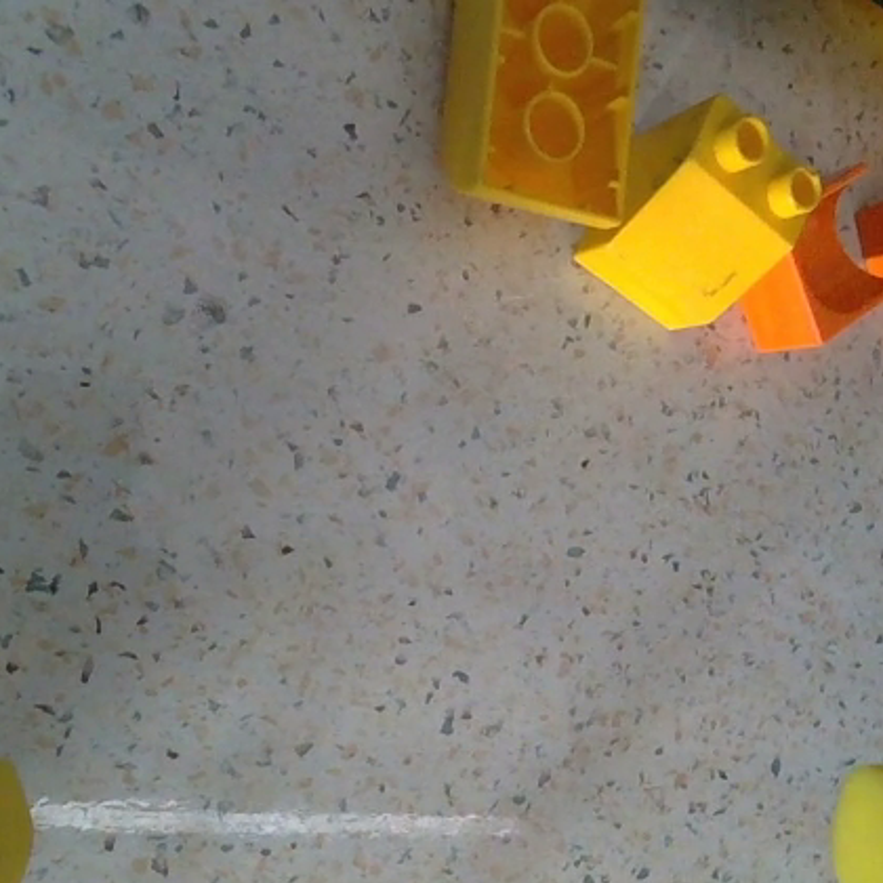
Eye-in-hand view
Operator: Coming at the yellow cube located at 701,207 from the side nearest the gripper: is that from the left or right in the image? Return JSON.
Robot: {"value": "left"}
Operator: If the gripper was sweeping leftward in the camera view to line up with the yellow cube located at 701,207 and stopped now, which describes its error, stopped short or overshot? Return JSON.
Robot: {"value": "overshot"}
